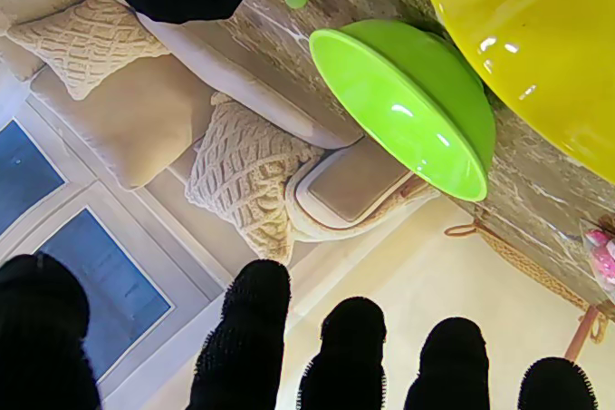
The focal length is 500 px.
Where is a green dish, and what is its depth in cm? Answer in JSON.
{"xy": [402, 81], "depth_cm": 24.7}
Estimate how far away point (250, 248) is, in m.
0.62
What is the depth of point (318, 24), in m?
0.41
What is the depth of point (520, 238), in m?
0.48
